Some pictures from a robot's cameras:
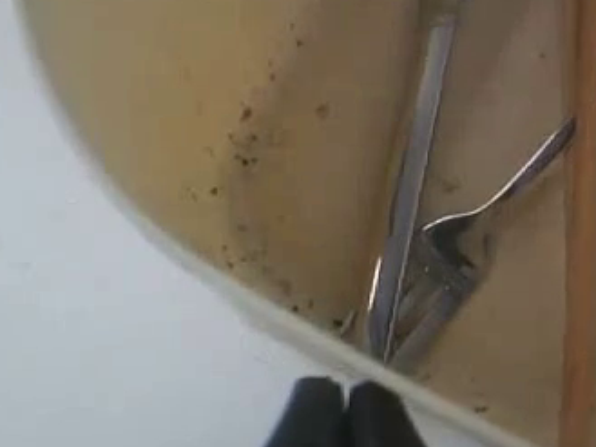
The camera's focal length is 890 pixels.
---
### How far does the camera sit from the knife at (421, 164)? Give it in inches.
around 10.3 inches

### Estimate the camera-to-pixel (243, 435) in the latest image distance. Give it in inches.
around 9.8 inches

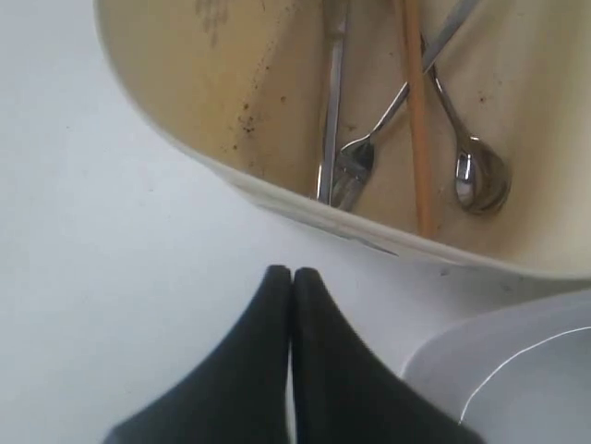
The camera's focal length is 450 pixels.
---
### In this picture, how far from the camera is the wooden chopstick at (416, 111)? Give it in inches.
around 10.7 inches

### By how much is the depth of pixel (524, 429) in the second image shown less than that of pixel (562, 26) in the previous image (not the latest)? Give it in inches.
1.8 inches

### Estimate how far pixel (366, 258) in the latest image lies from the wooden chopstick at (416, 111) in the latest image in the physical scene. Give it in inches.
around 3.6 inches

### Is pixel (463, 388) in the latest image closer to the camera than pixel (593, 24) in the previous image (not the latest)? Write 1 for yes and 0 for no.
1

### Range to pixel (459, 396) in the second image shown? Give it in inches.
around 9.2 inches

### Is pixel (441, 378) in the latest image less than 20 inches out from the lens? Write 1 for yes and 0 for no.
1

